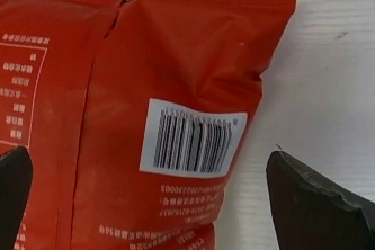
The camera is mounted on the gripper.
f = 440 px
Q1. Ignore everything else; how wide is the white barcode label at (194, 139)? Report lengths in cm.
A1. The width of the white barcode label at (194, 139) is 3 cm.

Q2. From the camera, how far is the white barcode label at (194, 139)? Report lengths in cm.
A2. From the viewpoint of this photo, the white barcode label at (194, 139) is 20 cm away.

